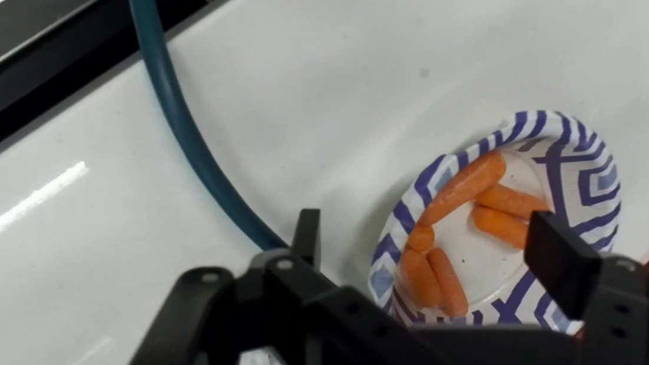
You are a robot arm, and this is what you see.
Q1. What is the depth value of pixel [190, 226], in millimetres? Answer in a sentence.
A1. Pixel [190, 226] sits about 181 mm away.

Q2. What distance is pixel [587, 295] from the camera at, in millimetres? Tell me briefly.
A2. About 124 mm from the camera.

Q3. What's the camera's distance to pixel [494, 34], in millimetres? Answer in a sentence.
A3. Its depth is about 199 mm.

